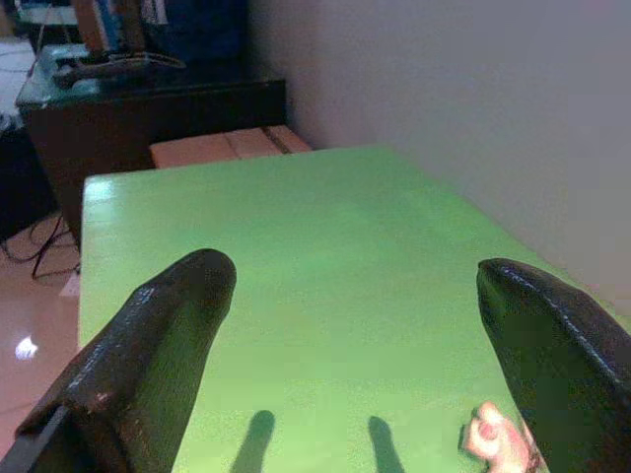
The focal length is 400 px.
the point at (142, 297) camera range: 7.4 cm
the point at (218, 211) distance from viewpoint: 48.4 cm
point-to-point distance the point at (492, 316)–the point at (218, 211): 42.8 cm
the point at (589, 384) distance from lens: 6.2 cm
the point at (492, 316) vs the point at (594, 164) farther: the point at (594, 164)
